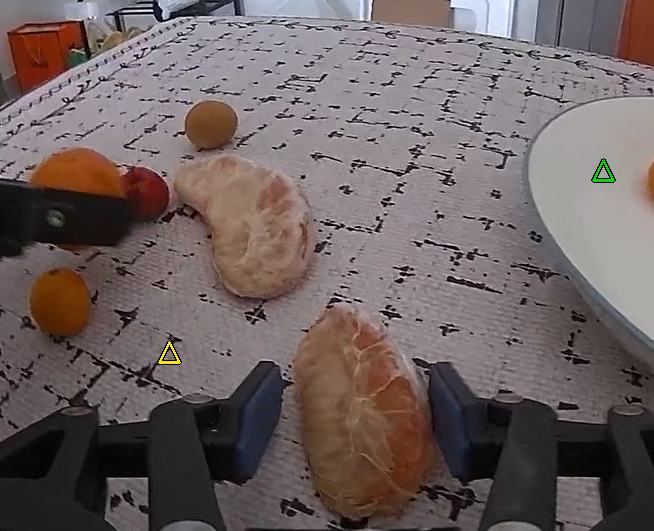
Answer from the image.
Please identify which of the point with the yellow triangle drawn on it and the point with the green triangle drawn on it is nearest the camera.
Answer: The point with the yellow triangle drawn on it
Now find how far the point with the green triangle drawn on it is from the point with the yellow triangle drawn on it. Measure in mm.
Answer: 196 mm
